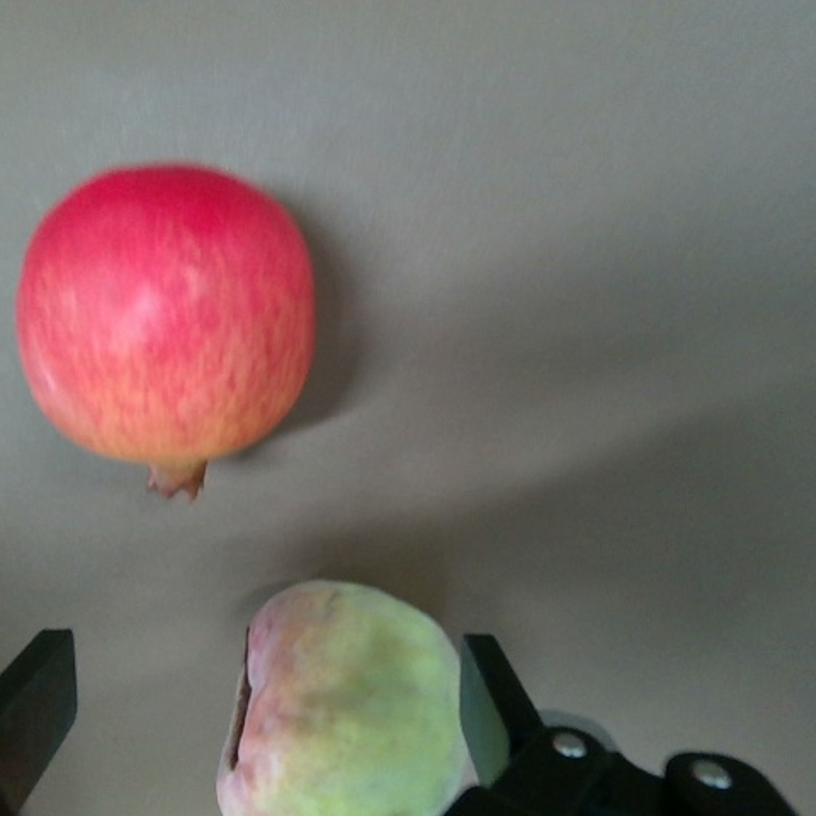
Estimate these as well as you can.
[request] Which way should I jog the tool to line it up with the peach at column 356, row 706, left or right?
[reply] Right.
